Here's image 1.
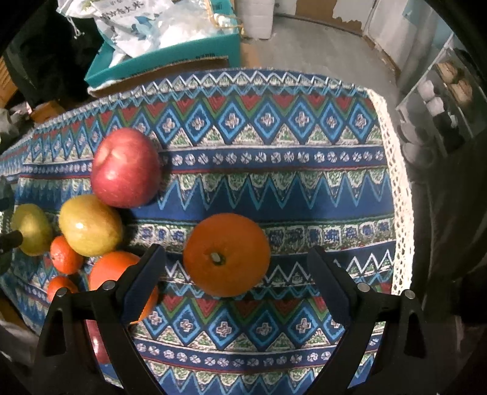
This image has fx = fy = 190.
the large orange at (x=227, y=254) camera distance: 11.3 cm
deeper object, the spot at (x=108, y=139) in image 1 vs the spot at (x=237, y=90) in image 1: the spot at (x=237, y=90) in image 1
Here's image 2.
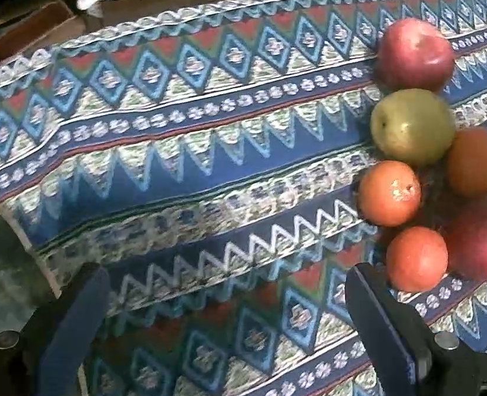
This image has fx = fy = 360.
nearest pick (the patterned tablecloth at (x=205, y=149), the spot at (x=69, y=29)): the patterned tablecloth at (x=205, y=149)
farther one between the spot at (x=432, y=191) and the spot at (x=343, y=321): the spot at (x=432, y=191)
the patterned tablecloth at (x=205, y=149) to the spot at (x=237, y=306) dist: 11.2 cm
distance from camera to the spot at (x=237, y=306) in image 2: 22.1 cm
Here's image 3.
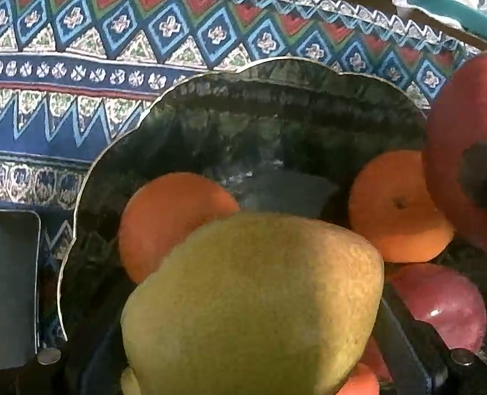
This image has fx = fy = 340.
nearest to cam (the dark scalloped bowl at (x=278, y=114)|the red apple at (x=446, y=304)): the red apple
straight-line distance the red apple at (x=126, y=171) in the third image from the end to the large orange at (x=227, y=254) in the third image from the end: 9.5 cm
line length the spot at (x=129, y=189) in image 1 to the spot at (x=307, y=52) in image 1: 105.3 cm
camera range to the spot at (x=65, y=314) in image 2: 8.2 cm
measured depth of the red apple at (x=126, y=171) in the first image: 12.5 cm
